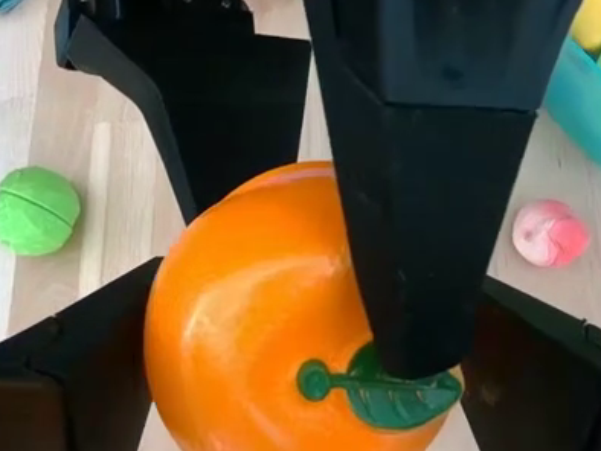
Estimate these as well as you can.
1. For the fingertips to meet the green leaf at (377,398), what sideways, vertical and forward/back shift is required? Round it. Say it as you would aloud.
Right by one centimetre, down by zero centimetres and back by four centimetres.
